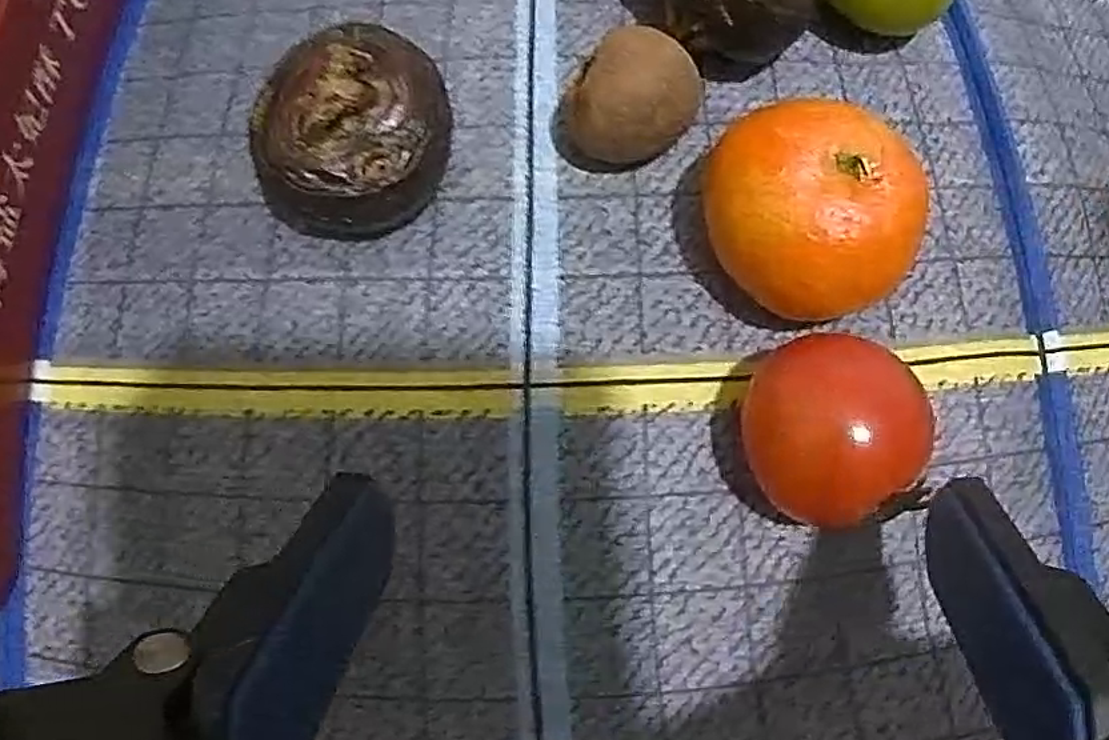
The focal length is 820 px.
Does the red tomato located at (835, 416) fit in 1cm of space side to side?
Nope

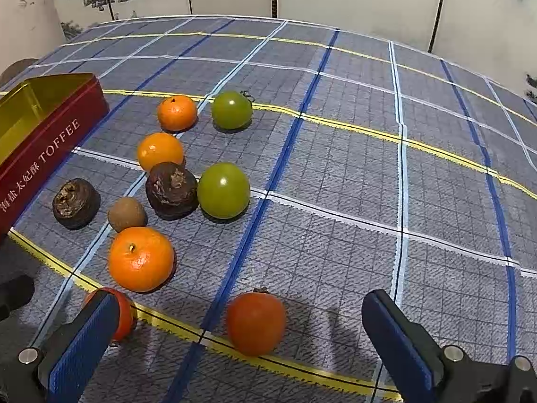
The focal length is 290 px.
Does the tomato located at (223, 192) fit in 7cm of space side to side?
Yep

